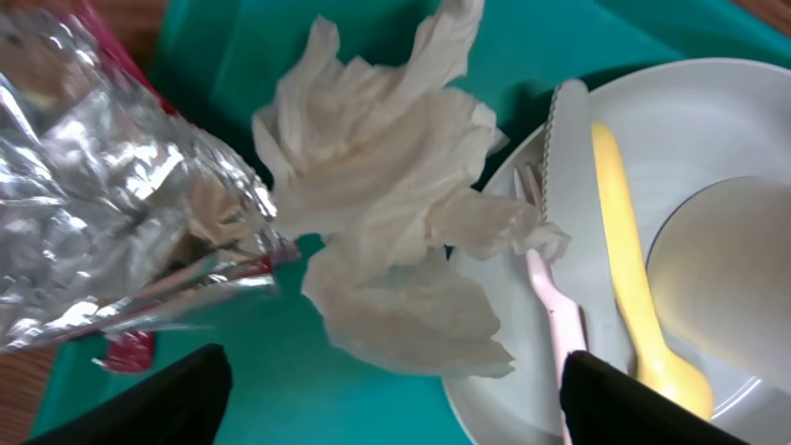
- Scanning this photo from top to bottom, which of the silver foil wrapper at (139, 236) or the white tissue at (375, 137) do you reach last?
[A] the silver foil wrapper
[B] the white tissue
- [A] the silver foil wrapper
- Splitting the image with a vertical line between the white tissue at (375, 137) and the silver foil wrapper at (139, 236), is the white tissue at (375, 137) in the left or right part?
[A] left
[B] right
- [B] right
